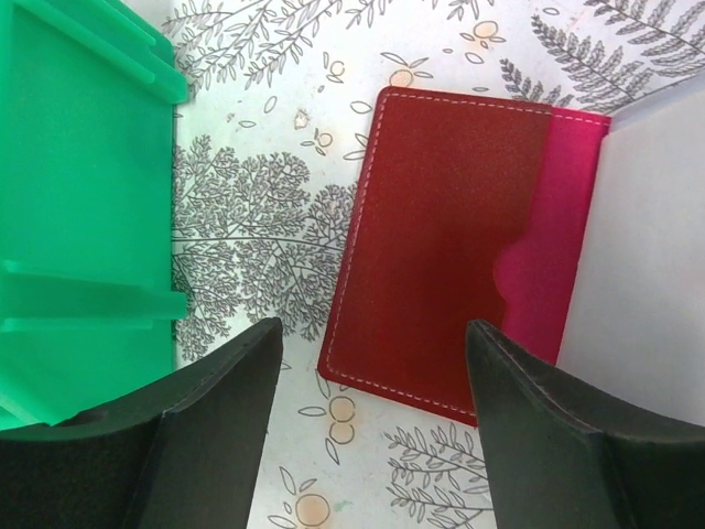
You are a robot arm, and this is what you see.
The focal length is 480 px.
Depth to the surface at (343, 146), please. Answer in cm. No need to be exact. approx. 18 cm
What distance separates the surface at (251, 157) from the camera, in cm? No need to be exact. approx. 19 cm
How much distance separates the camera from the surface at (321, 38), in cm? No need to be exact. approx. 19 cm
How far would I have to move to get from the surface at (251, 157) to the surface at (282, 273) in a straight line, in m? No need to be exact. approx. 0.05 m
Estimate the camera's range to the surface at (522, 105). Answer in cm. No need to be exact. approx. 15 cm
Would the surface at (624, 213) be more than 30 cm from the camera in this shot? no
